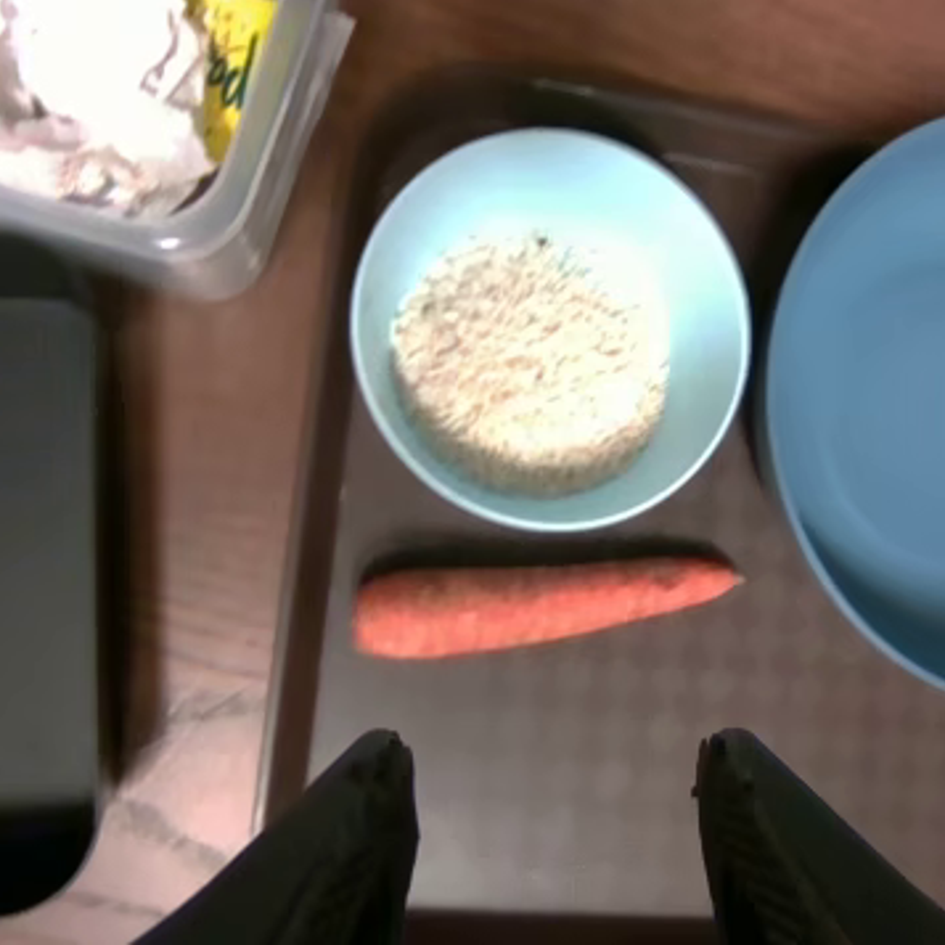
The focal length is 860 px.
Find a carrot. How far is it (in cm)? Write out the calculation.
Location: (432, 612)
Opposite edges: (354, 617), (711, 600)
Apparent span = √((711 - 354)² + (617 - 600)²) = 357 px
True span ≈ 12.1 cm
Distance = focal length × true span / apparent span = 860 × 12.1 / 357 = 29.1 cm
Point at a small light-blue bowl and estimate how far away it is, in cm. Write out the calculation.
Location: (551, 181)
Opposite edges: (406, 186), (692, 472)
Apparent span = √((692 - 406)² + (472 - 186)²) = 404 px
True span ≈ 12.0 cm
Distance = focal length × true span / apparent span = 860 × 12.0 / 404 = 25.5 cm
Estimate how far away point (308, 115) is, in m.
0.285
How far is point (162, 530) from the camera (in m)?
0.279
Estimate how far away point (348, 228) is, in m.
0.293
